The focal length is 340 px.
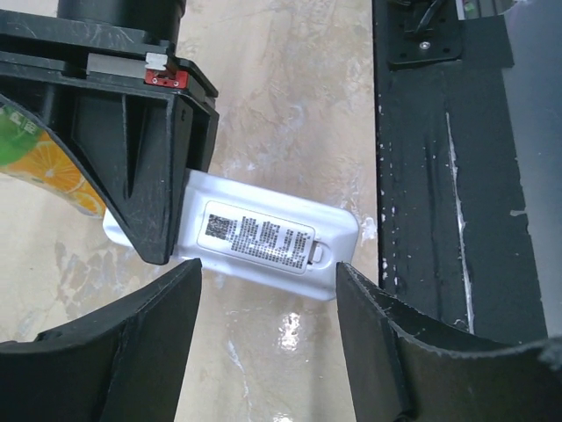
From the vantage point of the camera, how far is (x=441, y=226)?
10.97 inches

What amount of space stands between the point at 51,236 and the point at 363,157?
34.3 centimetres

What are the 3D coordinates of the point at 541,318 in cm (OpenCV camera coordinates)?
(17.9, 7.4, 23.8)

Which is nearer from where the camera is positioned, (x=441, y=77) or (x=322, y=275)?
(x=322, y=275)

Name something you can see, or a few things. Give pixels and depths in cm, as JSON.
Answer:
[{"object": "remote", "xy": [264, 236], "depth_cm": 16.4}]

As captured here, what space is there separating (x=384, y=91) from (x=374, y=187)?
0.343 feet

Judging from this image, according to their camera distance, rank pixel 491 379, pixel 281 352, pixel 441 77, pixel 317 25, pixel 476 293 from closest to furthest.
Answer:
1. pixel 491 379
2. pixel 476 293
3. pixel 281 352
4. pixel 441 77
5. pixel 317 25

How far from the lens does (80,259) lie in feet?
1.158

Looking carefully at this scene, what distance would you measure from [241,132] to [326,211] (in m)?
0.225

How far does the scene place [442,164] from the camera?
0.975ft

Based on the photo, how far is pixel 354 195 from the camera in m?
0.312

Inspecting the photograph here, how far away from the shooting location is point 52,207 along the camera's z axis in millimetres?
387

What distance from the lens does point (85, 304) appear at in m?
0.332

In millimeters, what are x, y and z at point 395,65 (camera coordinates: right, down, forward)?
(110, -149, 343)

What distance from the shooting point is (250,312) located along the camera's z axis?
0.294 meters

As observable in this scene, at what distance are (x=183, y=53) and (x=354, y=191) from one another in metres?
0.292

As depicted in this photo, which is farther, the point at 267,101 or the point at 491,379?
the point at 267,101

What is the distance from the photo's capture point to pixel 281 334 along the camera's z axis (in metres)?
0.282
